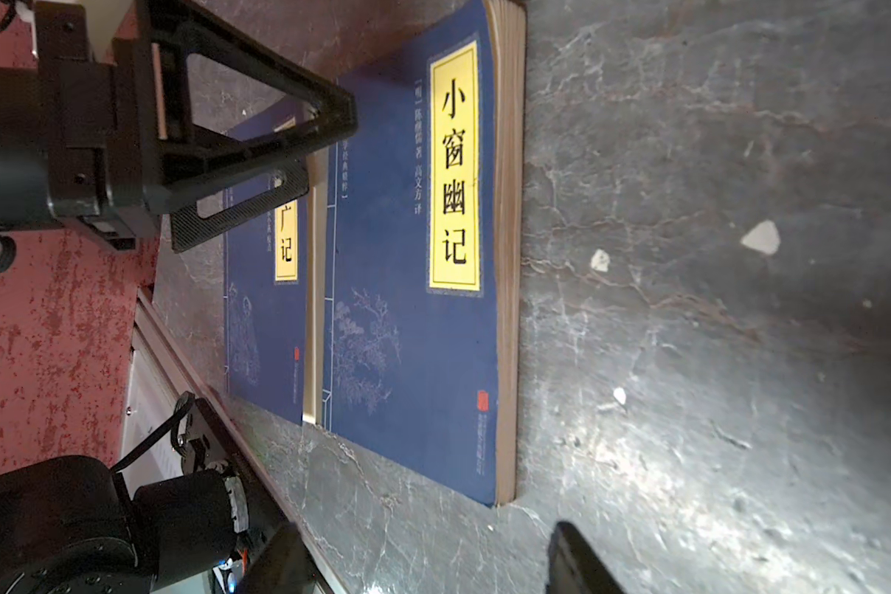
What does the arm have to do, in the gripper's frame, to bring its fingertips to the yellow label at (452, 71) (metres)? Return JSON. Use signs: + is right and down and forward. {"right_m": 0.018, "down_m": -0.064, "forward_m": 0.161}
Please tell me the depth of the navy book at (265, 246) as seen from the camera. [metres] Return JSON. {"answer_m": 0.332}
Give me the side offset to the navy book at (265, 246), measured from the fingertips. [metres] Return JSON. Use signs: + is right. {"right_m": -0.096}
